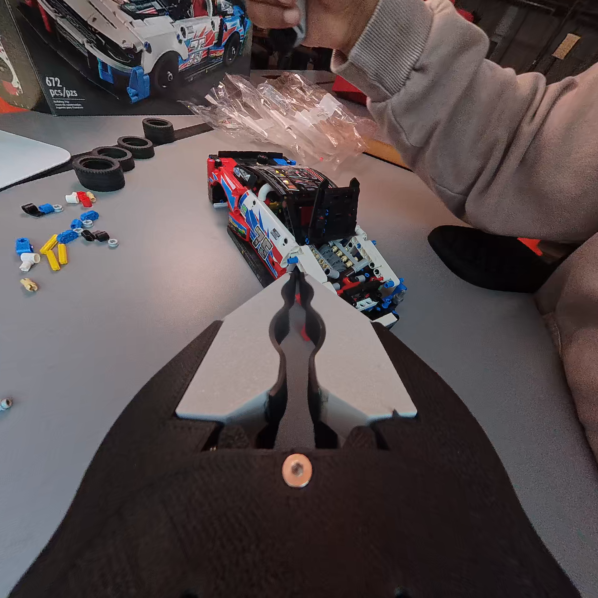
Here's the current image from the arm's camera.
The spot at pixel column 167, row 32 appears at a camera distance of 41 cm.
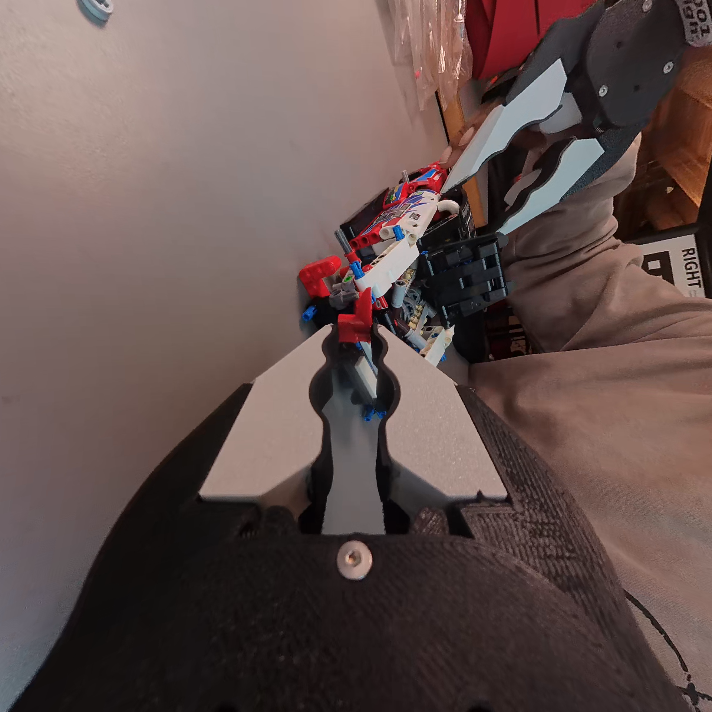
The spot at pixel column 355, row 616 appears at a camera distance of 4 cm.
